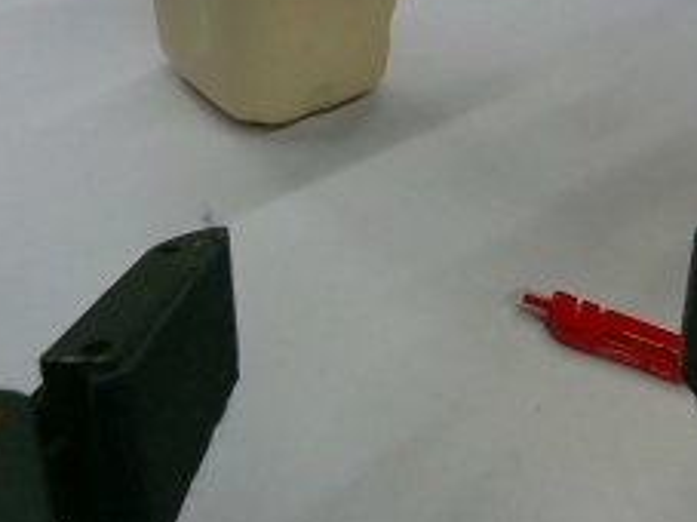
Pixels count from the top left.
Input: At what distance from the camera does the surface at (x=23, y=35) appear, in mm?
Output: ~323mm
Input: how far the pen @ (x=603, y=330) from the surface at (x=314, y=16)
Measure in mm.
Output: ~153mm
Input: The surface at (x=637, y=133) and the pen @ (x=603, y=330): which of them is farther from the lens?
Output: The surface at (x=637, y=133)
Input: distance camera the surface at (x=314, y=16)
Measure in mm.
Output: ~247mm
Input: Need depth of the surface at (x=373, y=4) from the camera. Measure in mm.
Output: ~264mm
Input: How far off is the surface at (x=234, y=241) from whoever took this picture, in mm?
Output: ~238mm
